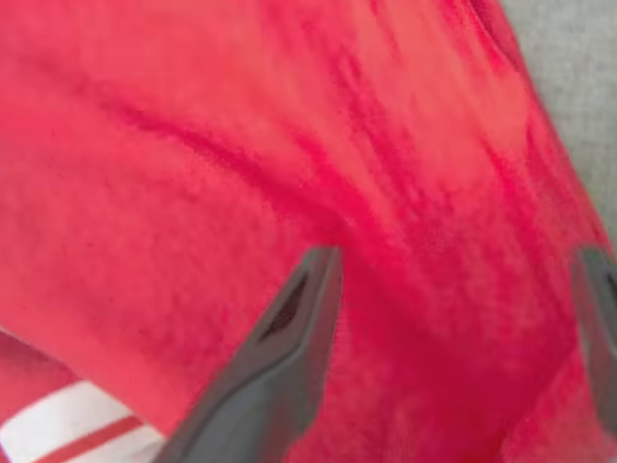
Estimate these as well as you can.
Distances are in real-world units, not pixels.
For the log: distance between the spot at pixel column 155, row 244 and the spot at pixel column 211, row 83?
about 1.7 in
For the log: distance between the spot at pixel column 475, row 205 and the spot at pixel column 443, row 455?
about 2.5 in
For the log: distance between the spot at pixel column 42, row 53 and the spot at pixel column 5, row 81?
about 0.5 in
